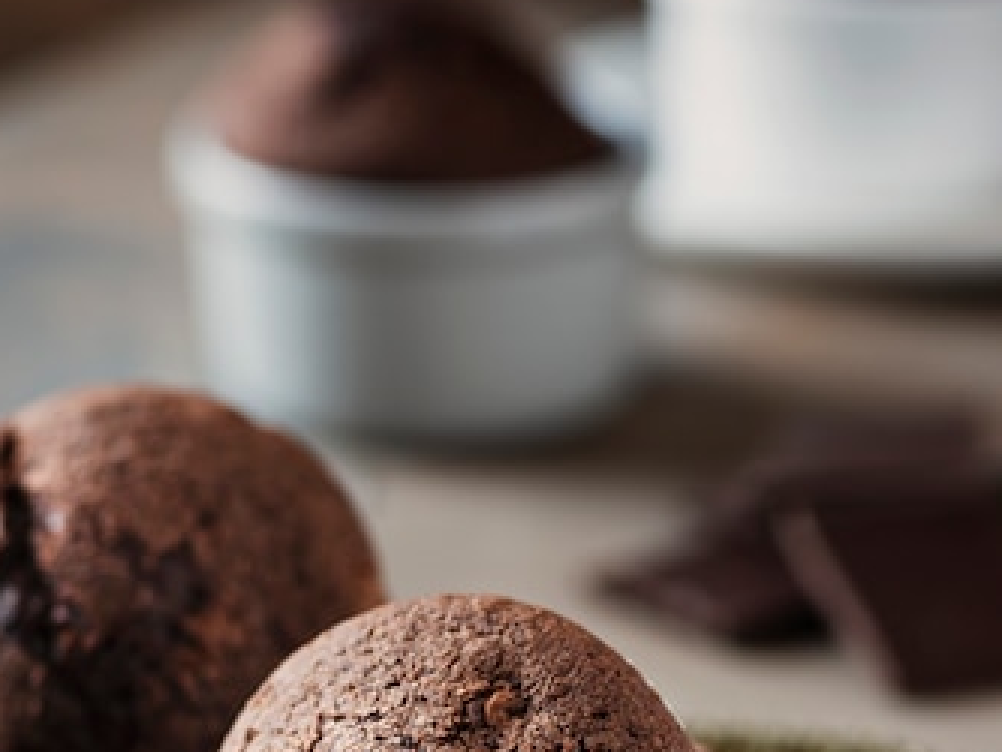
### How long is the white ceramic bowl at (407, 296), as best you can tell? Roughly is fine.
82 mm

